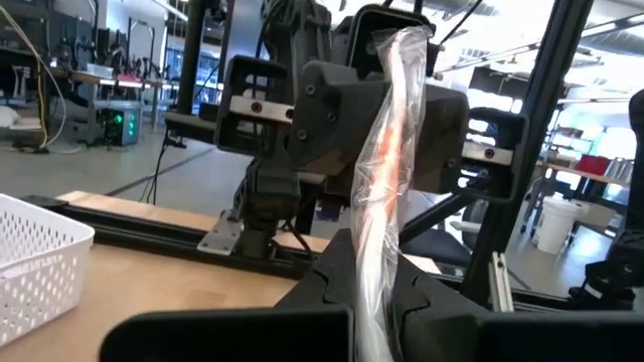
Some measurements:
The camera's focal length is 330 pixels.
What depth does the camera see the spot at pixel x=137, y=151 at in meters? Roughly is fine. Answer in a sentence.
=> The distance from the camera to the spot at pixel x=137, y=151 is 4.1 metres.
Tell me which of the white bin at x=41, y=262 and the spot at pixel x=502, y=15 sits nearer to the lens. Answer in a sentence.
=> Of the white bin at x=41, y=262 and the spot at pixel x=502, y=15, nearest the camera position is the white bin at x=41, y=262.
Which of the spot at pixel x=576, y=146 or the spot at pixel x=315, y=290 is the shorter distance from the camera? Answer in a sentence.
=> For the spot at pixel x=576, y=146 versus the spot at pixel x=315, y=290, closer to the camera is the spot at pixel x=315, y=290.
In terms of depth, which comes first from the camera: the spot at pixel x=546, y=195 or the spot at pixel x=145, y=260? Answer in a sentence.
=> Of the spot at pixel x=546, y=195 and the spot at pixel x=145, y=260, the camera is closer to the spot at pixel x=145, y=260.
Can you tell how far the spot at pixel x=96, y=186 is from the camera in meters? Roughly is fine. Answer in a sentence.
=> The depth of the spot at pixel x=96, y=186 is 2.8 metres.
